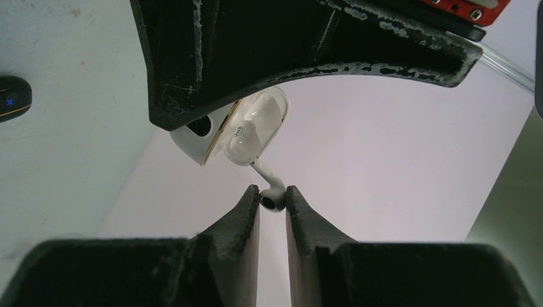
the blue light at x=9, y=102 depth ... 26.9 cm
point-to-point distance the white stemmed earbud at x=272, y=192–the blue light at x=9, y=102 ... 29.8 cm
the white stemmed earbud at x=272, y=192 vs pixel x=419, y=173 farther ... Pixel x=419, y=173
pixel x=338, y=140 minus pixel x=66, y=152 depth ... 32.8 cm
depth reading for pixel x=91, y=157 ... 50.9 cm
